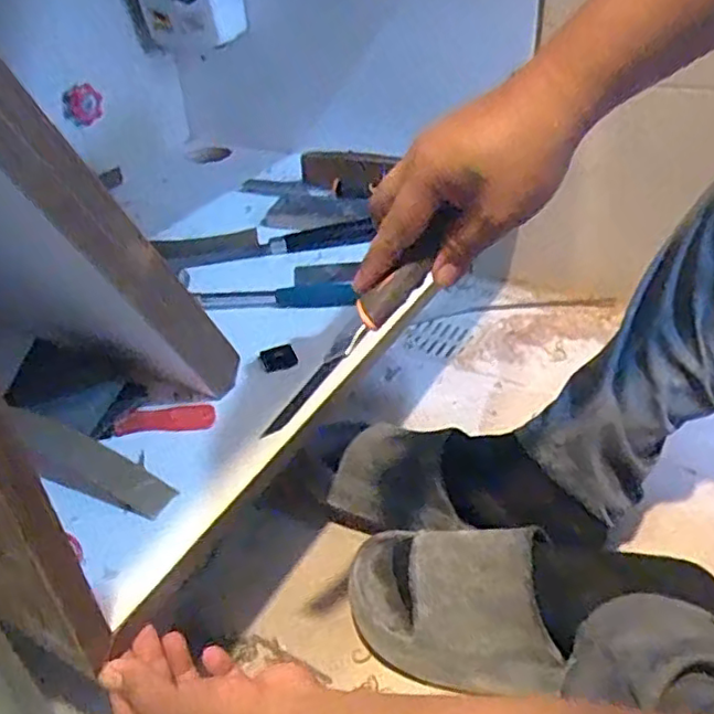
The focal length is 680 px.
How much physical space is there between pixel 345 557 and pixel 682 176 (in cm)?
65.3

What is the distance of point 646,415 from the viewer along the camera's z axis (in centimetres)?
55.4

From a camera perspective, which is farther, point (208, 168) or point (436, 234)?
point (208, 168)

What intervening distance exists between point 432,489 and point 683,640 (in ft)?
0.782

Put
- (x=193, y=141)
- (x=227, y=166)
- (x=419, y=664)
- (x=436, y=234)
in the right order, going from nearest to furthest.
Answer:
(x=436, y=234), (x=419, y=664), (x=227, y=166), (x=193, y=141)

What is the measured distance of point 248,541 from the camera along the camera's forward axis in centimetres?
64.1

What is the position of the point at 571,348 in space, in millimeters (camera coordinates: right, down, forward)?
(277, -11, 889)

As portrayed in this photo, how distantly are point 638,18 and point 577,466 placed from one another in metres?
0.334

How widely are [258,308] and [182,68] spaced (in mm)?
654

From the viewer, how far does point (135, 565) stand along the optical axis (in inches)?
17.06

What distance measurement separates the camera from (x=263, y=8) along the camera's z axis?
1.070 meters

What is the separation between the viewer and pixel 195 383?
0.560 metres

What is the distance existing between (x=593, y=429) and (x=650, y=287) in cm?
13.1

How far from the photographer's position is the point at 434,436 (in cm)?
63.2

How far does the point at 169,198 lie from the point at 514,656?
76.8 cm

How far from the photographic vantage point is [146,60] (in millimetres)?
1122

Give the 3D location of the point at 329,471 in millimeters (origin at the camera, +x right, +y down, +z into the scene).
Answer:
(-28, 116, 682)

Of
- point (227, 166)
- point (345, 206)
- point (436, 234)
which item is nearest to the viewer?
point (436, 234)

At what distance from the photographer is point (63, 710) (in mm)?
516

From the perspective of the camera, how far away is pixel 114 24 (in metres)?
1.052

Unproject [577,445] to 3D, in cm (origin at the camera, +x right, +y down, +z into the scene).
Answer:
(17.9, 7.2, 55.4)

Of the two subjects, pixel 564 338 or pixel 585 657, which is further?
pixel 564 338
